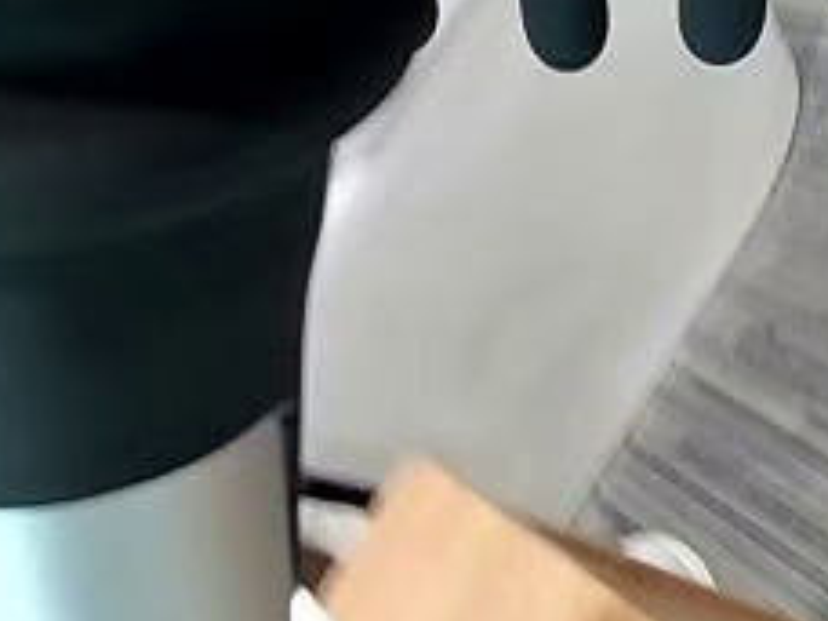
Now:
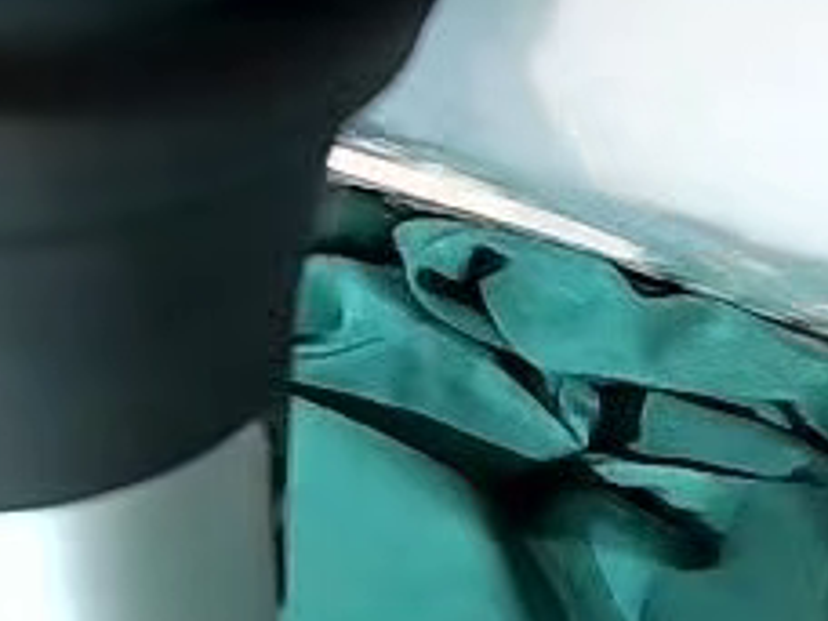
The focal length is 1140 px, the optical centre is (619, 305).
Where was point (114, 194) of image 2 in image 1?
on the gripper
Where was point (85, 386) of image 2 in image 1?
on the gripper
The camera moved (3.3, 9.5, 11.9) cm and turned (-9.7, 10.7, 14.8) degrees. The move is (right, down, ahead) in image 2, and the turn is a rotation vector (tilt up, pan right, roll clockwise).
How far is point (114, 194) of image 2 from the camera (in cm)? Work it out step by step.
In image 1: it moves with the camera, so can't triangulate
Depth by eye ≈ 4.8 cm
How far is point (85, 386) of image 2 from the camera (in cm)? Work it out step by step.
In image 1: it moves with the camera, so can't triangulate
Depth by eye ≈ 5.2 cm
